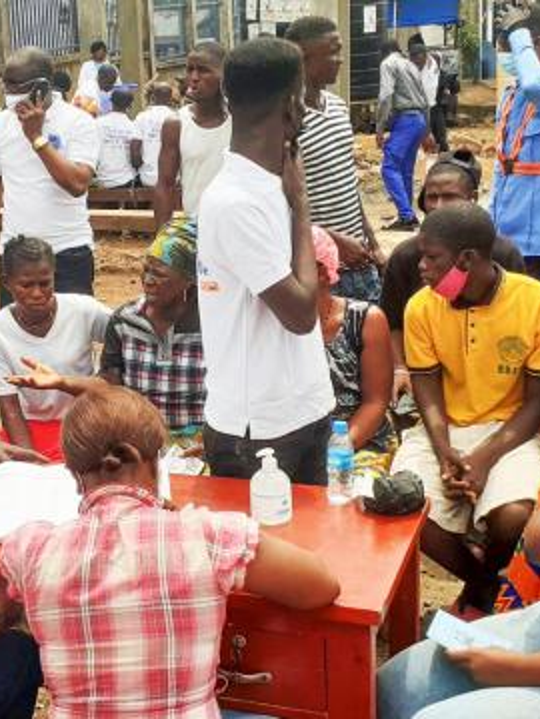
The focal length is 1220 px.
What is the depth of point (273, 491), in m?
3.04
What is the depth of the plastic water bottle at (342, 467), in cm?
328.9
